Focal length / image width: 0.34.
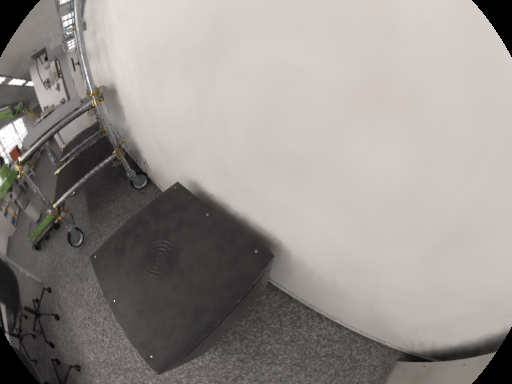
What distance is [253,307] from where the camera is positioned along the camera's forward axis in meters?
0.86

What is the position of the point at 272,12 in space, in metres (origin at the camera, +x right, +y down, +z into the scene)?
(0.024, -0.257, 0.154)

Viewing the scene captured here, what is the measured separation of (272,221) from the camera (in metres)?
0.51

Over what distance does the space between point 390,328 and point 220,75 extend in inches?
43.55

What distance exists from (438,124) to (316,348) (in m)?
1.12

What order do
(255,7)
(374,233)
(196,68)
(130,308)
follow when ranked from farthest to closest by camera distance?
(130,308)
(196,68)
(374,233)
(255,7)

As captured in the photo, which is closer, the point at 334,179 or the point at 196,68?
the point at 334,179

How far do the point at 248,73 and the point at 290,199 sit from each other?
0.918ft

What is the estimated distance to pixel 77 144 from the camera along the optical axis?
5.124 ft

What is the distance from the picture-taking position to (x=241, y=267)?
0.47m

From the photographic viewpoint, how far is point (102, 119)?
0.89 m

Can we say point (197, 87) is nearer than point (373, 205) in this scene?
No

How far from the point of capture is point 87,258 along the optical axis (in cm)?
95.2

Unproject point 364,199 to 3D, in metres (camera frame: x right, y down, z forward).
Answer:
(0.189, 0.013, 0.263)

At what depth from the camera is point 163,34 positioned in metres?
0.29

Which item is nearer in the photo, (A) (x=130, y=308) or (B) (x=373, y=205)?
(B) (x=373, y=205)

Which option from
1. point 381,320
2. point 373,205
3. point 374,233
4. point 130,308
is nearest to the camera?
point 373,205

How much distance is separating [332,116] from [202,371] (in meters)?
1.24

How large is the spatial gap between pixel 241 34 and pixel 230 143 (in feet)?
0.83

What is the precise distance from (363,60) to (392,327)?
0.94 m

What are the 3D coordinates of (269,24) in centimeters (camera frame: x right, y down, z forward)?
(2.0, -24.6, 17.1)

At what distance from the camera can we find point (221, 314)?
0.39 m

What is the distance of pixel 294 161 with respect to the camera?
0.32m
